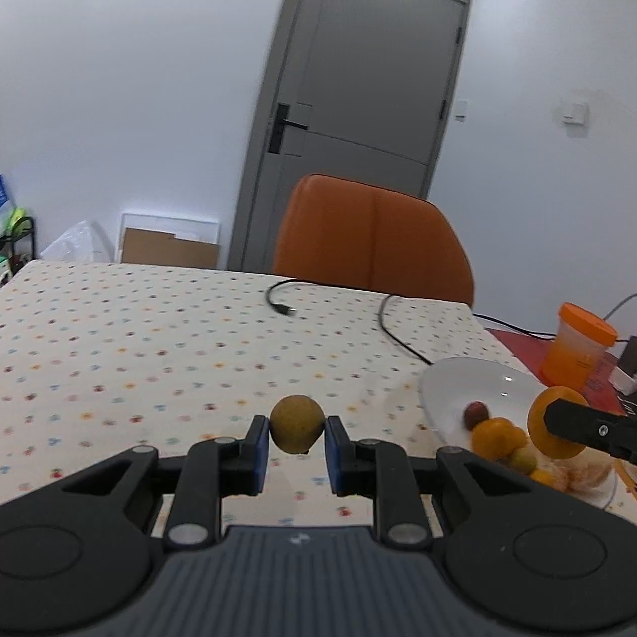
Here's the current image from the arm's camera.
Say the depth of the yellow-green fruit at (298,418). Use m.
I'd say 0.143 m.
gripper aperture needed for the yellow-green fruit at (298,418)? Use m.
The yellow-green fruit at (298,418): about 0.021 m.
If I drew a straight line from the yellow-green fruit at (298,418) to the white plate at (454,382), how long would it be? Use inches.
~9.0 in
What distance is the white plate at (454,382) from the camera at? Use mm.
That's 322 mm.
